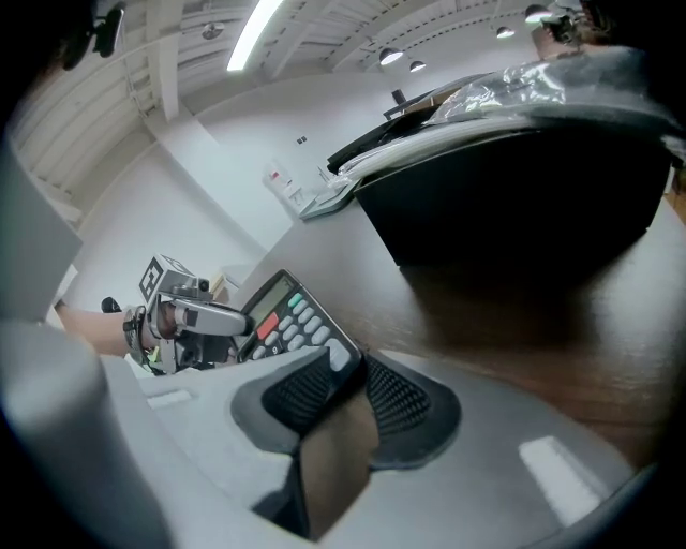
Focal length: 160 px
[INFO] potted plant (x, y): not in frame
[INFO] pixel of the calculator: (286, 316)
